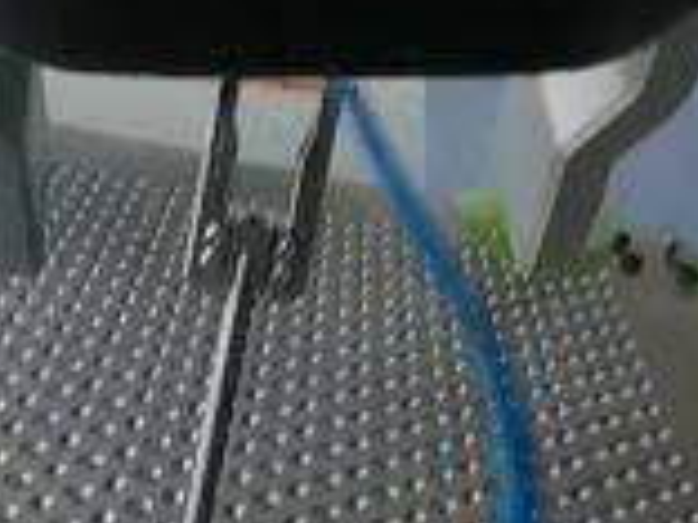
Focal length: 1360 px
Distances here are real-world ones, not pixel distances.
The distance from the spot at pixel (96, 185) to the spot at pixel (248, 440) is 235 mm.
Taking depth into account, the spot at pixel (476, 154) and the spot at pixel (149, 221) are 290 mm apart.
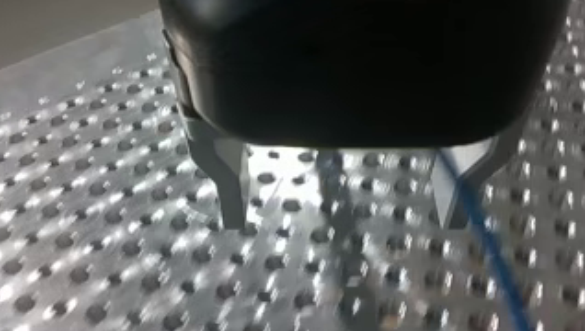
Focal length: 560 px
The distance from the spot at pixel (344, 280) to the spot at pixel (368, 208) is 35 mm.
Taking depth into account, the spot at pixel (523, 223) and the spot at pixel (308, 300) are 83 mm apart.
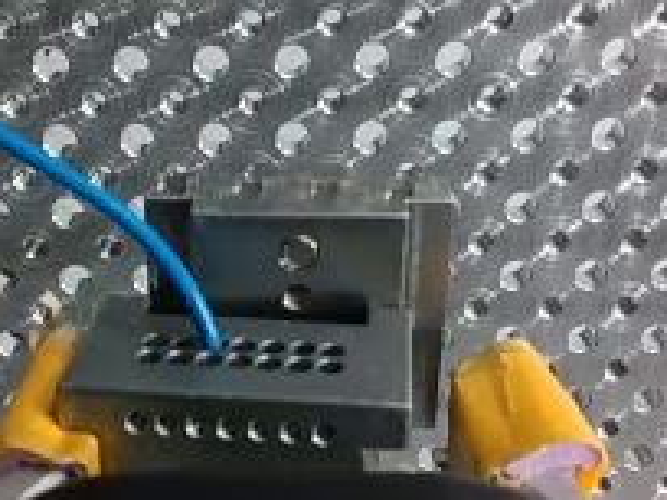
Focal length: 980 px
The distance from the spot at pixel (550, 174) to the spot at pixel (197, 1) is 101 mm.
Taking depth into account, the spot at pixel (161, 403) and the spot at pixel (462, 60) are 155 mm apart.
